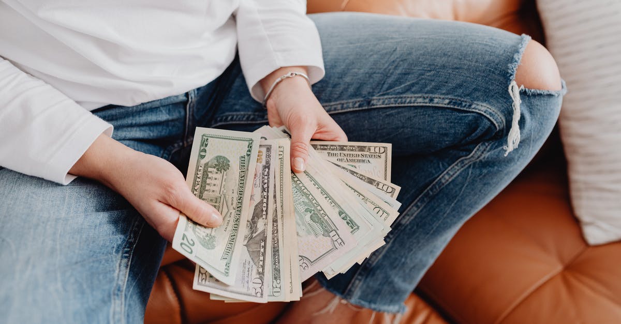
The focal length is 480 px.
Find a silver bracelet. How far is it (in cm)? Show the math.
Pixel: (280, 80)
Edge pixels: (263, 98), (303, 73)
Size in the image = sqrt((303 - 263)**2 + (98 - 73)**2) = 47 px
Real size ~ 5.3 cm
Distance = focal length * real size / size in the image = 480 * 5.3 / 47 = 54.1 cm
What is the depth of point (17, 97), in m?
0.432
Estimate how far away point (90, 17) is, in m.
0.440
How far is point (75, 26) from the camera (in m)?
0.431
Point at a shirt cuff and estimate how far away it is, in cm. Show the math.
Pixel: (279, 63)
Edge pixels: (246, 79), (322, 59)
Size in the image = sqrt((322 - 246)**2 + (79 - 59)**2) = 79 px
Real size ~ 8.8 cm
Distance = focal length * real size / size in the image = 480 * 8.8 / 79 = 53.5 cm
